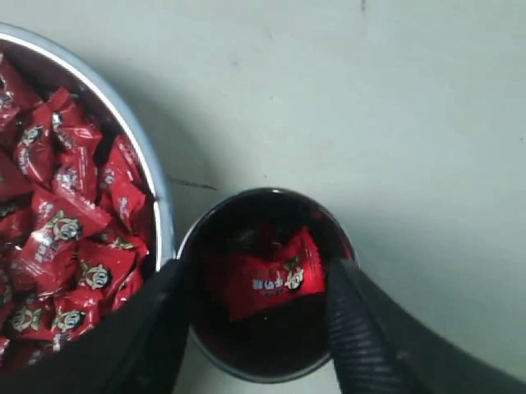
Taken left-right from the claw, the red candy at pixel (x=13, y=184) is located 0.122 m to the left.
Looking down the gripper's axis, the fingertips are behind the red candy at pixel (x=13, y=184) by 0.090 m.
